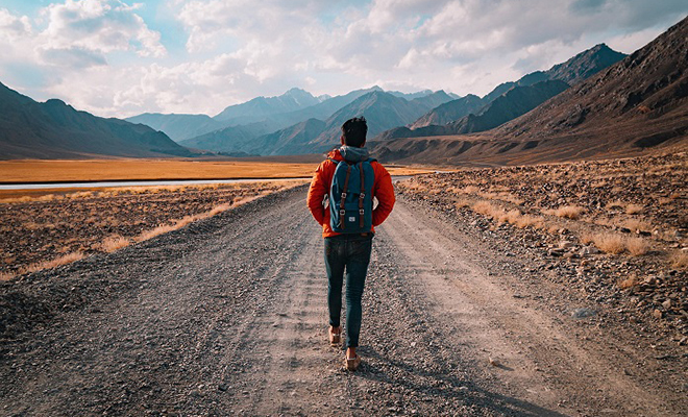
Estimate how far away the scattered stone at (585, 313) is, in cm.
508.6
